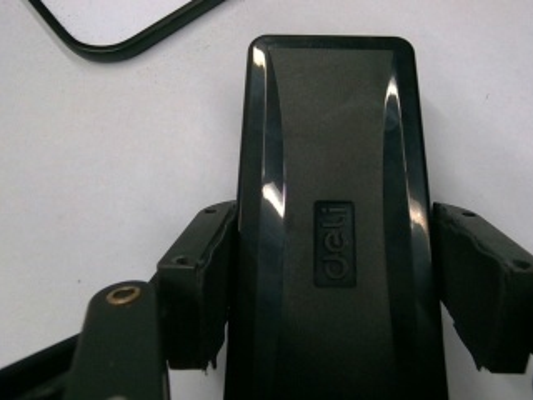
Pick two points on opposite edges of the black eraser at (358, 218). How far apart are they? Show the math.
Real size ≈ 4.2 cm
Edges: (239, 218), (427, 218)
Size in pixels = 427 - 239 = 188 px
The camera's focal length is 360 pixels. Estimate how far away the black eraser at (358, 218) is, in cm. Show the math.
Distance = focal length × real size / size in pixels = 360 × 4.2 / 188 = 8.0 cm
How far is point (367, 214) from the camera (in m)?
0.080
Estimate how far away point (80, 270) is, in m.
0.111
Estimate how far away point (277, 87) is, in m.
0.087
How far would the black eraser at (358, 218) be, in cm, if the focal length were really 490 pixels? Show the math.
Distance = focal length × real size / size in pixels = 490 × 4.2 / 188 = 10.9 cm
